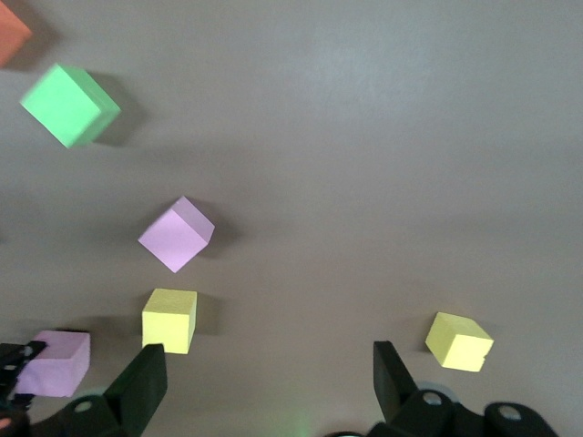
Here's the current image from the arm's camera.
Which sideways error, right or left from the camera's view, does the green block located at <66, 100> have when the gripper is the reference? left
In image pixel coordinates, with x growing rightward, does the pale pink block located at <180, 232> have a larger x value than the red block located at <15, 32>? yes
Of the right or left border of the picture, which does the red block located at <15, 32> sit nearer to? left
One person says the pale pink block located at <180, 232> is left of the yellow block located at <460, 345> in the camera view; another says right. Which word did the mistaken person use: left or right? right
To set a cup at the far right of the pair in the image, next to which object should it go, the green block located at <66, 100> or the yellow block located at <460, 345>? the yellow block
